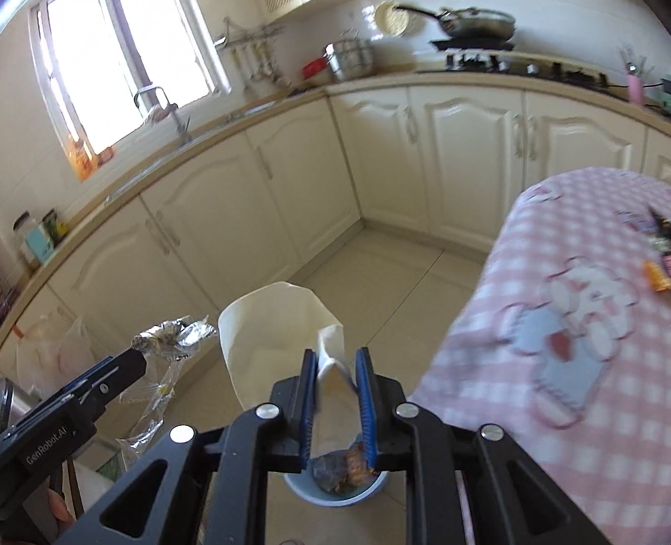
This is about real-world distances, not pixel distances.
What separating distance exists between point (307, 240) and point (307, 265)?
122 mm

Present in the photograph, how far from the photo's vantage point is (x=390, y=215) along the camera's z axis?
1.341 meters

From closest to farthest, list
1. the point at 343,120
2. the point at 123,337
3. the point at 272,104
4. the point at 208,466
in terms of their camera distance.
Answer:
the point at 208,466, the point at 123,337, the point at 272,104, the point at 343,120

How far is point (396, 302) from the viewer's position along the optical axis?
110.4 centimetres

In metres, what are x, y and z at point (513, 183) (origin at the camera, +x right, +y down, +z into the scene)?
(0.605, -0.311, 0.781)

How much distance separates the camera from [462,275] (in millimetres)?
1106

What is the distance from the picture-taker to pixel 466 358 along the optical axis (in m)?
0.180

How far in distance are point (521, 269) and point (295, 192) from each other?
1068 mm

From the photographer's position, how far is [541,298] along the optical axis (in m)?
0.145

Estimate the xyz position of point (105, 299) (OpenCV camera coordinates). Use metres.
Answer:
(-0.763, 0.079, 0.693)

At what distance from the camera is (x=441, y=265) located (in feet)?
3.885

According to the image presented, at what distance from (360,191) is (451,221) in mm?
494

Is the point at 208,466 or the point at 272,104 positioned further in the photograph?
the point at 272,104

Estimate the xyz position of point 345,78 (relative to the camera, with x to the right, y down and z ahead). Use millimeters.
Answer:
(57, -1048, 1239)

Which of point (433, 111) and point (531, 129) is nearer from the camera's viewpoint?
point (531, 129)

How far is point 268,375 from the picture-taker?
131mm

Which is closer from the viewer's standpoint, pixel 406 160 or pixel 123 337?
pixel 123 337

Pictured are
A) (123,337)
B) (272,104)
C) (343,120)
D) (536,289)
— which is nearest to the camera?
(536,289)

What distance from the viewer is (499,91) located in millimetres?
601

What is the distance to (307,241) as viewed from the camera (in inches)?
50.45

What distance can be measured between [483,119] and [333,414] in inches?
37.23

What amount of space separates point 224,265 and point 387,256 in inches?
29.12

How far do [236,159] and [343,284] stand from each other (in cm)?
70.4
